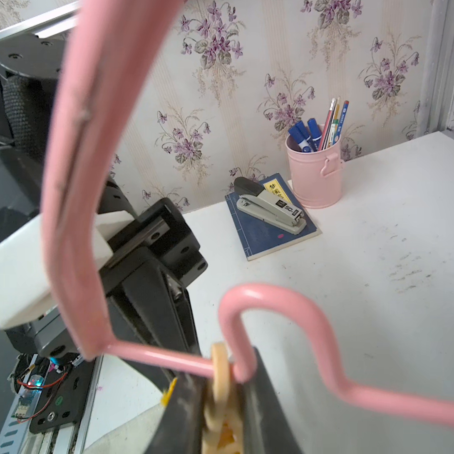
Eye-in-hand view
Operator: How far does the TCP still need to travel forward to reach the level of the blue book at (262, 238)?
Robot: Around 0.356 metres to go.
Operator: teleop check: sideways distance from claw to the blue book at (262, 238)?
Robot: Something like 0.073 metres right.
